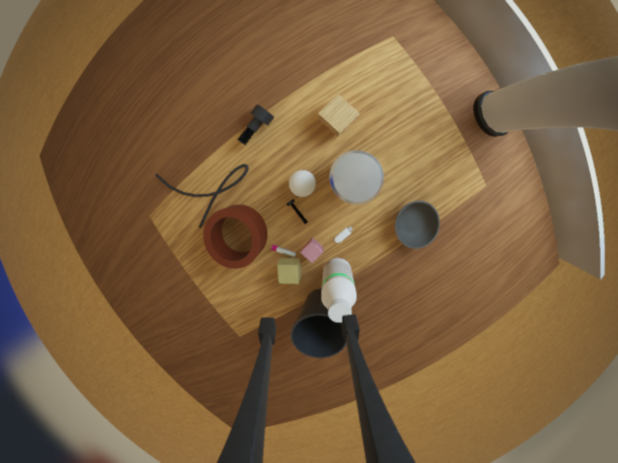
- Distance, the block at (312, 250) to the surface at (535, 390) in centimetres? Leave out the unit.
= 281.8
- Compute the norm of the vector from the plug at (343, 234) to the bottle at (338, 288). Report lengths in centimetres. Leave out the unit.
= 11.6
- the depth at the block at (312, 250) in centimetres? Leave out the unit.
= 40.7
